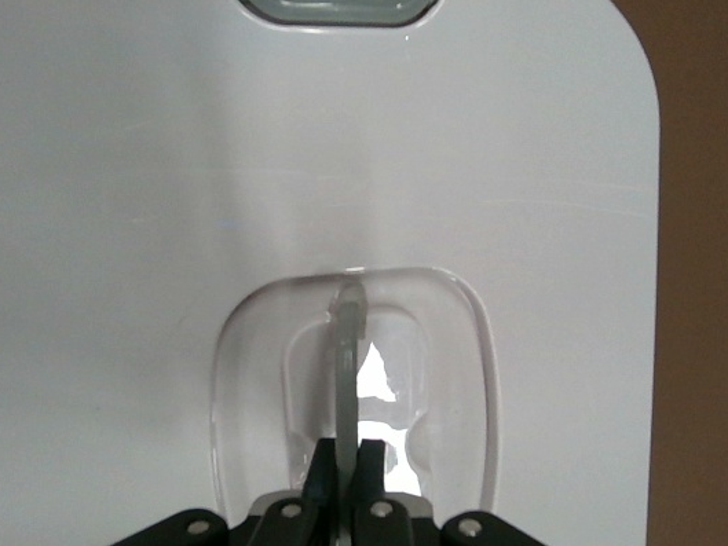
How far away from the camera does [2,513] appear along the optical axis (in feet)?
0.528

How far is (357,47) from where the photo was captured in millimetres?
163

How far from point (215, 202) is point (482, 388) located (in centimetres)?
11.0

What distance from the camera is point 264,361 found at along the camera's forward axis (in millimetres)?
172

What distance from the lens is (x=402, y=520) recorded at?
114mm

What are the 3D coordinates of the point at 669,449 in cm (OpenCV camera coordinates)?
(23.3, 13.4, 39.1)

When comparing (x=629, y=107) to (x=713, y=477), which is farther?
(x=713, y=477)

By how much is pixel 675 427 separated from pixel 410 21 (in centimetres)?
36.9

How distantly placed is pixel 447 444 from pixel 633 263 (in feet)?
0.317

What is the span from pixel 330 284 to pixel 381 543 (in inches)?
3.42

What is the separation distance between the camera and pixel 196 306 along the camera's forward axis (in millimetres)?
165

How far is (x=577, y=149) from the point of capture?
185mm

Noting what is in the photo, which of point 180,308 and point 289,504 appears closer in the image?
point 289,504

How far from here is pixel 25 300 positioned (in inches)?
6.17

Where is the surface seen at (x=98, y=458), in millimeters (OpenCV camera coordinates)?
(-81, 57, 164)

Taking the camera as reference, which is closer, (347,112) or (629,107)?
(347,112)

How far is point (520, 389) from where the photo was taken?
0.623ft
